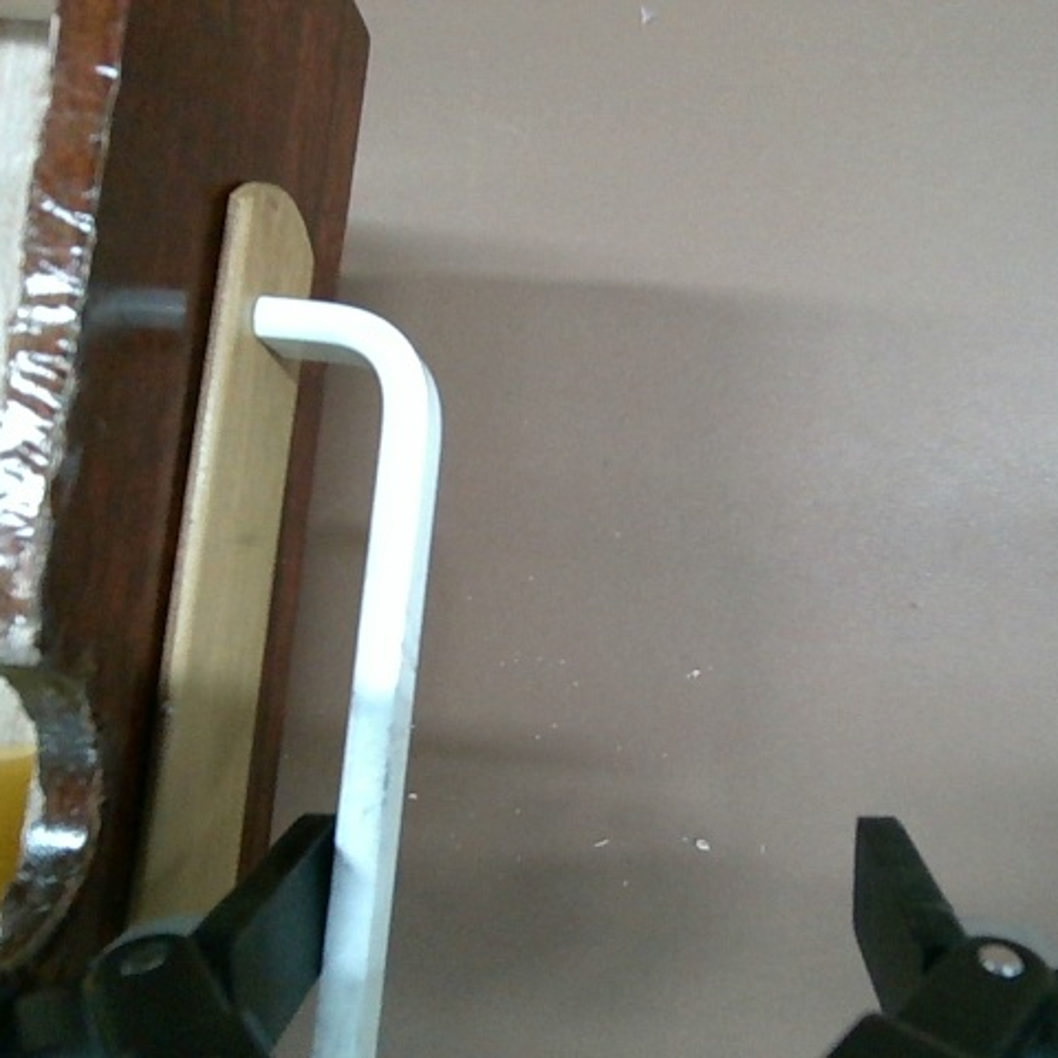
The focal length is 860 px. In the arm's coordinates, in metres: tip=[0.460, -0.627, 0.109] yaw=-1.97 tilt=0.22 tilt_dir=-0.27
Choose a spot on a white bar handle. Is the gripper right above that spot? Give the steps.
White bar handle: pixel (300, 329)
Going straight down, the gripper lands at: (637, 773)
Offset right in the picture ≈ -0.047 m
Offset up in the picture ≈ 0.094 m
Picture right, in the arm's axes = (cos(yaw), sin(yaw)) = (cos(-1.97), sin(-1.97)) = (-0.389, -0.921)
Picture up, in the arm's axes = (-sin(yaw), cos(yaw)) = (0.921, -0.389)
Move = offset right × picture right + offset up × picture up = -0.047 × (-0.389, -0.921) + 0.094 × (0.921, -0.389) = (0.105, 0.007) m
New position = tip + move = (0.460, -0.627) + (0.105, 0.007) = (0.565, -0.620) m
Length of the move = √(0.105² + 0.007²) = 0.105 m
Lined up (within 0.02 m)? 0.105 ≥ 0.02, so no
